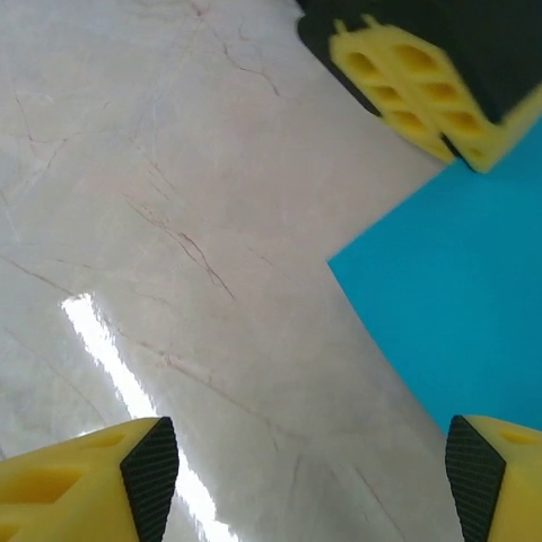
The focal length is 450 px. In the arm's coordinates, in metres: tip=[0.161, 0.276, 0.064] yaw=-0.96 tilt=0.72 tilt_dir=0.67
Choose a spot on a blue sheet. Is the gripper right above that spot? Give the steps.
Blue sheet: at (510, 288)
Going straight down, the gripper lands at: (320, 422)
Error right in the picture ≈ 0.062 m
Error up in the picture ≈ 0.041 m
Picture right, in the arm's axes = (cos(yaw), sin(yaw)) = (cos(-0.96), sin(-0.96)) = (0.574, -0.819)
Picture up, in the arm's axes = (-sin(yaw), cos(yaw)) = (0.819, 0.574)
Move = error right × picture right + error up × picture up = 0.062 × (0.574, -0.819) + 0.041 × (0.819, 0.574) = (0.069, -0.027) m
Goal = tip + move = (0.161, 0.276) + (0.069, -0.027) = (0.230, 0.249) m
Length of the move = √(0.069² + (-0.027)²) = 0.074 m
Lined up (within 0.02 m)? 0.074 ≥ 0.02, so no
